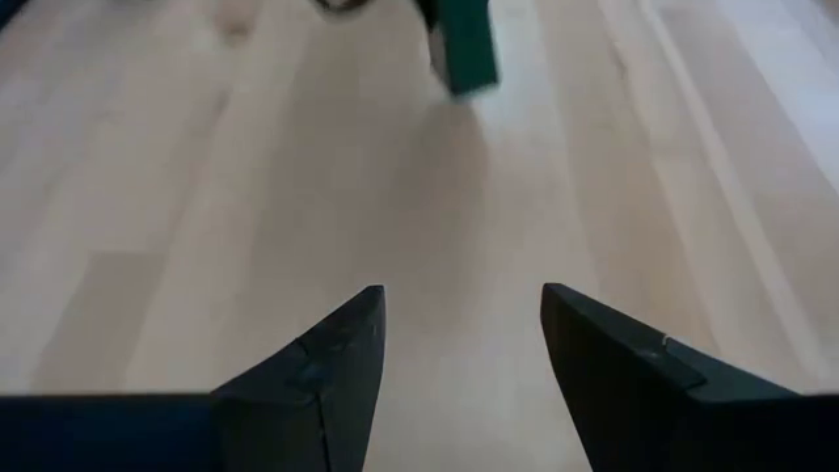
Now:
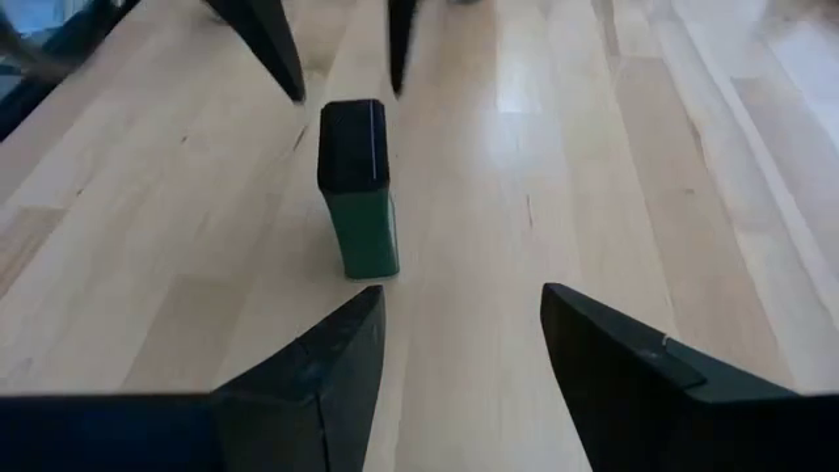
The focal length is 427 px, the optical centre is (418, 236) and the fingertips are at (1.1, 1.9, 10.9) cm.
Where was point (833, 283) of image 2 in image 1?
[749, 210]
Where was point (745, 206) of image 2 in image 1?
[664, 131]
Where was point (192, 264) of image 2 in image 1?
[109, 239]
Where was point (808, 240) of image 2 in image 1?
[723, 159]
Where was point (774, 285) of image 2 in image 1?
[691, 213]
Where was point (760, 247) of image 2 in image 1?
[678, 170]
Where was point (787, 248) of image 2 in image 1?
[703, 169]
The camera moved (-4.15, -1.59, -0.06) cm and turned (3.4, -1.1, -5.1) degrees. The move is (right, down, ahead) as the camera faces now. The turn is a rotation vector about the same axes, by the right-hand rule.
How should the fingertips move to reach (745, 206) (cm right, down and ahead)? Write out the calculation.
Same point in image 1: (664, 131)
Lens distortion: small
With the camera's turn undone = (664, 131) rotated by (-3.4, 1.1, 5.1) degrees = (679, 179)
Disparity in x = 679 − 745 = -66 px
Pixels from centre = 679 − 418 = 261 px
Depth = (focal length × move right − pixels from centre × move ahead) ÷ disparity = (427 × (-4.15) − 261 × (-0.06)) ÷ (-66) = (-1772.05 − (-15.66)) ÷ (-66) = -1756.39 ÷ (-66) = 26.6 cm
Right of the camera ≈ 20.7 cm
Down from the camera ≈ -1.9 cm
Offset = (right, down, depth) − fingertips = (20.7, -1.9, 26.6) − (1.1, 1.9, 10.9) = (19.6, -3.8, 15.7) cm
Between the fingers? no
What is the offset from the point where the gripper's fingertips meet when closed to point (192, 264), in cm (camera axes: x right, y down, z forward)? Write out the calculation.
Same point in image 1: (109, 239)
Lens distortion: small
With the camera's turn undone = (109, 239) rotated by (-3.4, 1.1, 5.1) degrees = (121, 237)
Disparity in x = 121 − 192 = -71 px
Pixels from centre = 121 − 418 = -297 px
Depth = (focal length × move right − pixels from centre × move ahead) ÷ disparity = (427 × (-4.15) − (-297) × (-0.06)) ÷ (-71) = (-1772.05 − 17.82) ÷ (-71) = -1789.87 ÷ (-71) = 25.2 cm
Right of the camera ≈ -13.5 cm
Down from the camera ≈ 1.7 cm
Offset = (right, down, depth) − fingertips = (-13.5, 1.7, 25.2) − (1.1, 1.9, 10.9) = (-14.6, -0.2, 14.3) cm
Between the fingers? no
